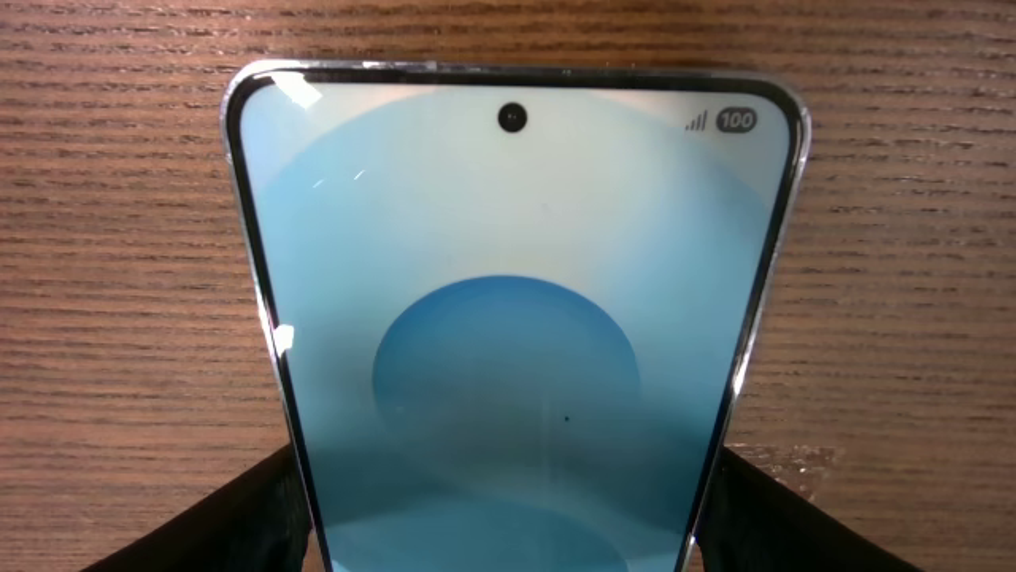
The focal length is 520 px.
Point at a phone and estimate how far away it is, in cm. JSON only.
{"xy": [513, 220], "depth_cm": 6.5}
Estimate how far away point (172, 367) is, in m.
0.090
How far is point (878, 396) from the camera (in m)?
0.093
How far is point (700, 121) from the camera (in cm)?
6.1
